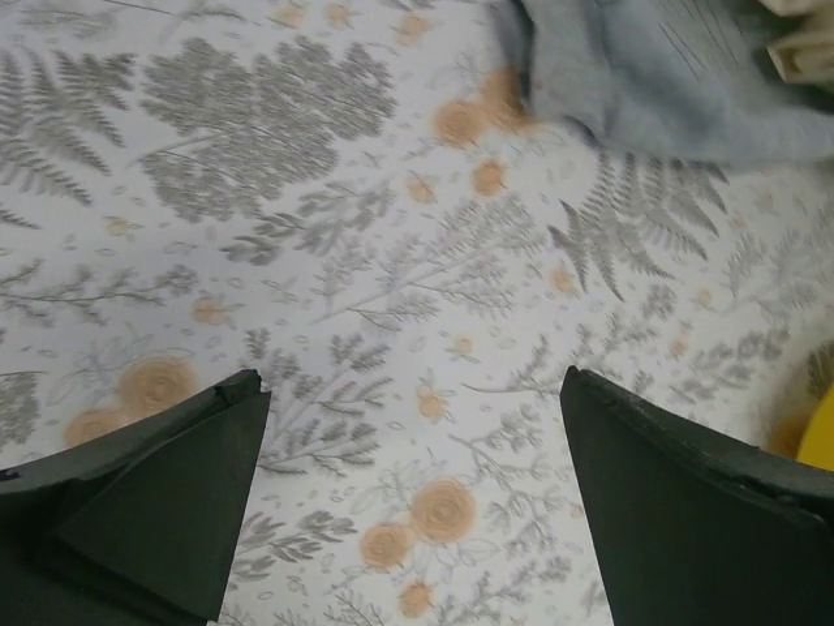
The lateral correction needed for the grey garment at x=670, y=78 is to the right.
The distance between the lens and the grey garment at x=670, y=78 is 29.3 centimetres.
